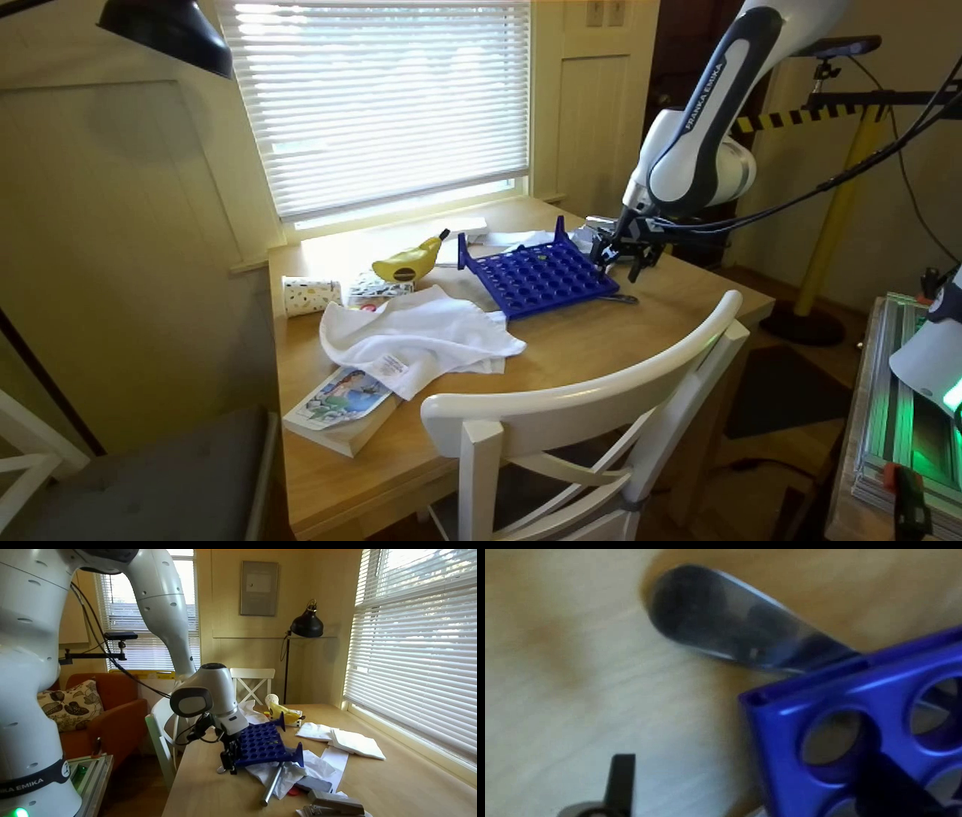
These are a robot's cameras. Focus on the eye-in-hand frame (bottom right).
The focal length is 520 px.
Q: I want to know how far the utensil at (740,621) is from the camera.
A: 16.5 centimetres.
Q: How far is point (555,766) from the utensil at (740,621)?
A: 7.9 centimetres.
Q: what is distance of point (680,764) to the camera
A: 18.6 centimetres.
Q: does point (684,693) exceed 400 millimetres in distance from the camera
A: No.
